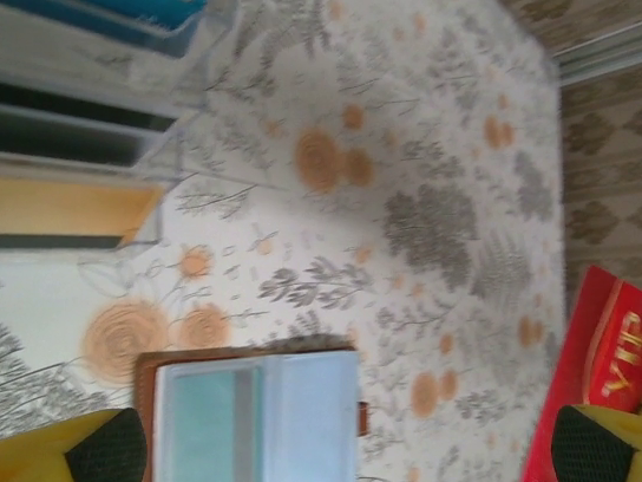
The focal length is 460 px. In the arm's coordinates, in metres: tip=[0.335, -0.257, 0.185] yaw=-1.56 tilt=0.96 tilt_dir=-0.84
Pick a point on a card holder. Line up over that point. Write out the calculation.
Card holder: pixel (254, 438)
Spot straight below the gripper: (78, 368)
Offset right in the image ≈ 0.091 m
Offset up in the image ≈ -0.047 m
Image right, in the arm's axes = (cos(yaw), sin(yaw)) = (cos(-1.56), sin(-1.56)) = (0.011, -1.000)
Image up, in the arm's axes = (-sin(yaw), cos(yaw)) = (1.000, 0.011)
Move = offset right × image right + offset up × image up = 0.091 × (0.011, -1.000) + (-0.047) × (1.000, 0.011) = (-0.046, -0.092) m
New position = tip + move = (0.335, -0.257) + (-0.046, -0.092) = (0.289, -0.349) m
Length of the move = √((-0.046)² + (-0.092)²) = 0.103 m
Lined up before moving (within 0.02 m)? 0.103 ≥ 0.02, so no
